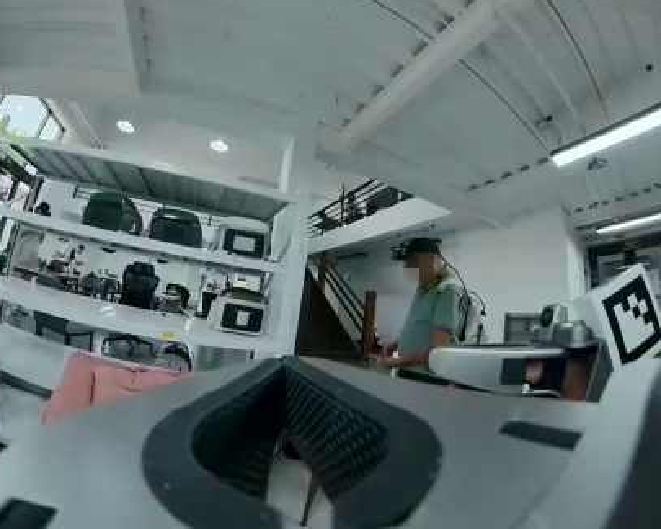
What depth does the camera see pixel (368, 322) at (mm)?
4472 millimetres

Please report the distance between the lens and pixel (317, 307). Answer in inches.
183.9 inches

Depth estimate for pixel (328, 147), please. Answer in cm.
205.3 centimetres

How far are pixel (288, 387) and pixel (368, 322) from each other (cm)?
453.0 centimetres

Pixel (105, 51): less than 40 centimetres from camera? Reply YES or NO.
NO

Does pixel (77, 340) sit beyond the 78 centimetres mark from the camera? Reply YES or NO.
YES

